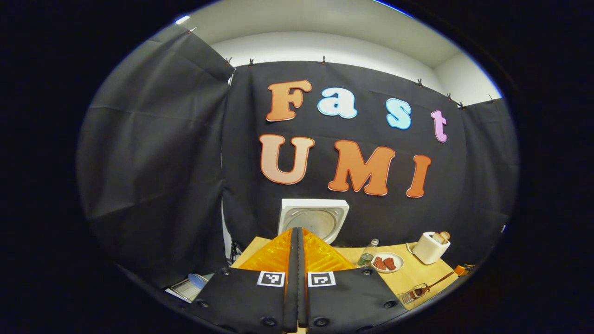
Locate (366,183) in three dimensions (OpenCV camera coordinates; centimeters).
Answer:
(39.4, 10.0, 77.5)

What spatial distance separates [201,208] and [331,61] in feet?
4.694

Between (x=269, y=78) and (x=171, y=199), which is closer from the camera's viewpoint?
(x=171, y=199)

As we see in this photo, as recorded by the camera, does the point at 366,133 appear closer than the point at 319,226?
No

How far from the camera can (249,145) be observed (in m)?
0.926

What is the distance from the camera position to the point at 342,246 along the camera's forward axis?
808mm

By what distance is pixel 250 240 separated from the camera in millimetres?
1014

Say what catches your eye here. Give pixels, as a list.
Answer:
- spoon (418, 292)

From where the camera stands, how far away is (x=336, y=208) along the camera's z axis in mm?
466

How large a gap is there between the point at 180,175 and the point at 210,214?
38.9 centimetres

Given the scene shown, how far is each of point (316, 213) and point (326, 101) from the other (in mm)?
720

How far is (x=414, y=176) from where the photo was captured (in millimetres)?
720

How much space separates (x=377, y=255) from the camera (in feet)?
1.963

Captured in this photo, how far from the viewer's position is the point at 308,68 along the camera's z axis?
0.808 metres

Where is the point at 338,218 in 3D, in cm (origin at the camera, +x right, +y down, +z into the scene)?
(14.3, 19.9, 48.2)

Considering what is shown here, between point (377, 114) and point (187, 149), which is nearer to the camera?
point (187, 149)

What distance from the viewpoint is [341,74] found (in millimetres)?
775

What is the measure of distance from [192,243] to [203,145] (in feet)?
2.246
